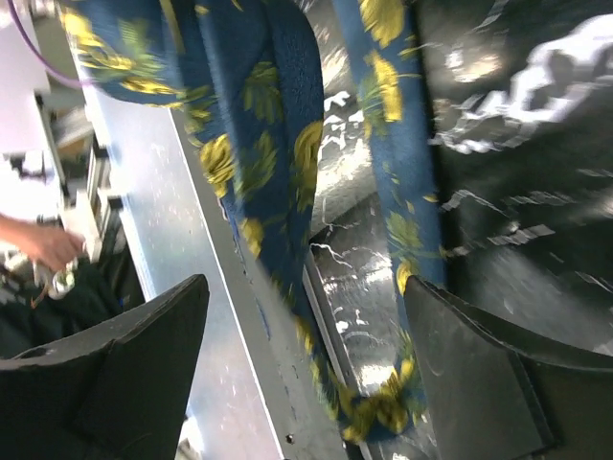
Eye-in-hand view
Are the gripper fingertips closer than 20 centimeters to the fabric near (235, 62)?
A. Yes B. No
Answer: A.
